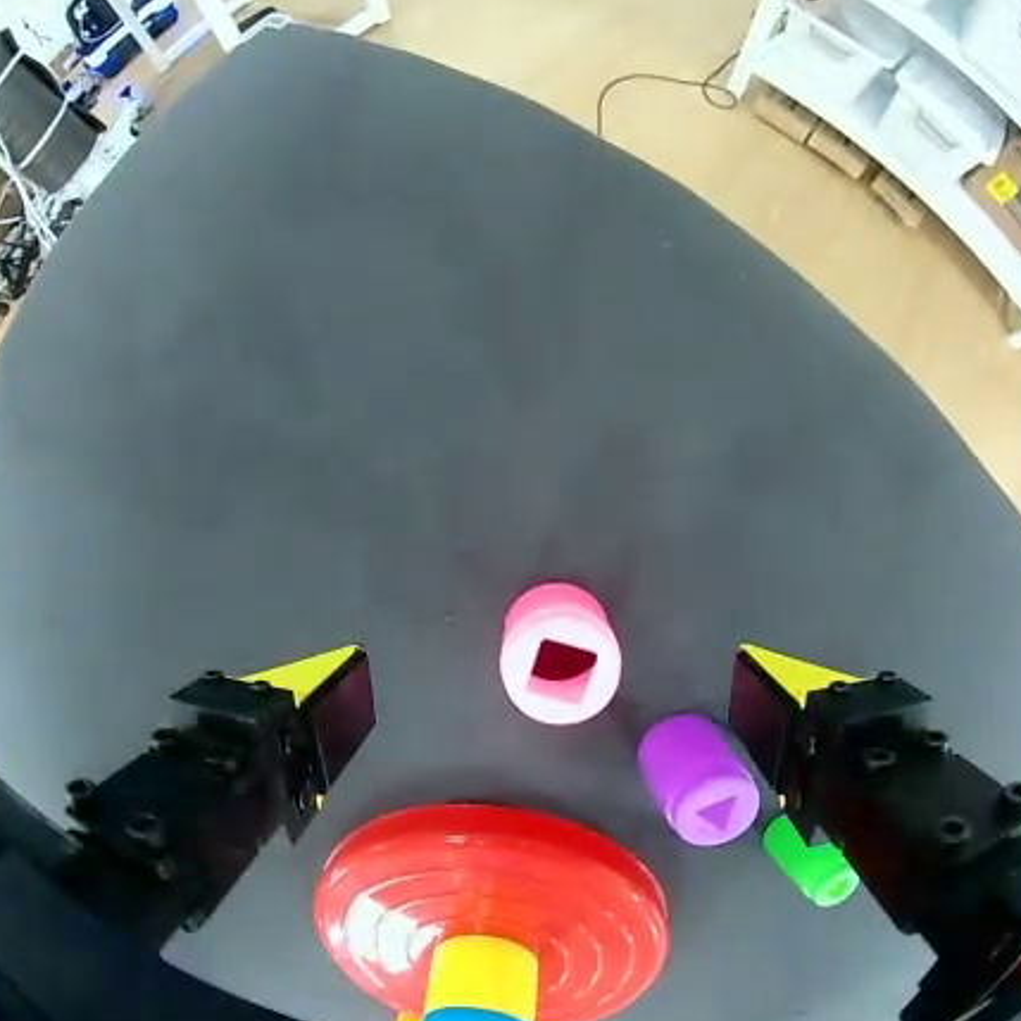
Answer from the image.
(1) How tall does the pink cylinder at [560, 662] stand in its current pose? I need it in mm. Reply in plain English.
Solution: The pink cylinder at [560, 662] stands 54 mm high.
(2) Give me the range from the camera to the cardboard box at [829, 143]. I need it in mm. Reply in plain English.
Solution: The cardboard box at [829, 143] has a depth from the camera of 958 mm.
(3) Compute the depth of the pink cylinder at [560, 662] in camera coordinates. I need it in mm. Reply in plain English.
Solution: The distance from the camera to the pink cylinder at [560, 662] comes out to 138 mm.
